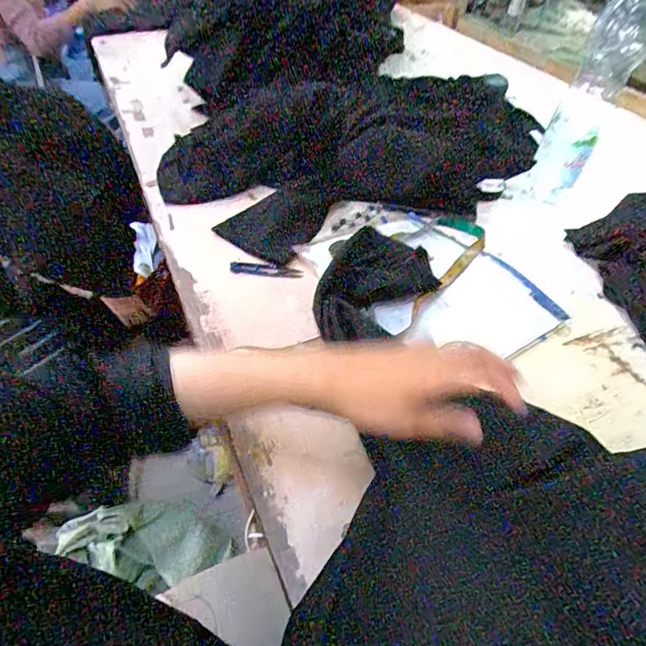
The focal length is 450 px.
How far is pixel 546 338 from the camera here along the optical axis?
1.943 ft

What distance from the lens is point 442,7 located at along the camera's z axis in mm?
1768

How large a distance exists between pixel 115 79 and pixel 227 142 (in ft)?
2.319

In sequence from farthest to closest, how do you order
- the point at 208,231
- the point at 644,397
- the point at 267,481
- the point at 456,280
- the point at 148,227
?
the point at 148,227 > the point at 208,231 > the point at 456,280 > the point at 644,397 > the point at 267,481

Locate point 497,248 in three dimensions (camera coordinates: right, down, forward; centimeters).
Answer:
(28.0, -11.7, 73.9)

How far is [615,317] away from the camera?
628mm

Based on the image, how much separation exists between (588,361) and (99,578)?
1.912 ft

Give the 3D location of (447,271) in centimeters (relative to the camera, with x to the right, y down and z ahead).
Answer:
(17.9, -7.3, 65.6)

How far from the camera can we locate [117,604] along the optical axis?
347 mm

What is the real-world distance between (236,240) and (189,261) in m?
0.085

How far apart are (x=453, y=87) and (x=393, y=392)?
882 mm

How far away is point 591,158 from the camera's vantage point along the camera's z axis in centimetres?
77.4

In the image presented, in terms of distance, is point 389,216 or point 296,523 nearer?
point 296,523

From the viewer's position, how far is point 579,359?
56.9cm

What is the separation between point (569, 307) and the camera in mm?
644

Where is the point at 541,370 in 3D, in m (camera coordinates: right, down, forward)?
(0.267, 0.059, 0.552)

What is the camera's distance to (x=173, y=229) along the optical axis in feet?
2.415

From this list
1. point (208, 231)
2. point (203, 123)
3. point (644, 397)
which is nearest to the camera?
point (644, 397)

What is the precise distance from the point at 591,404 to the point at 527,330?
0.123 m

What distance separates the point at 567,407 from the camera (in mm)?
514

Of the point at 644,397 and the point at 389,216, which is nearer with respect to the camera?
the point at 644,397

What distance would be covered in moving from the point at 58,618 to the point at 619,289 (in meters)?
0.762
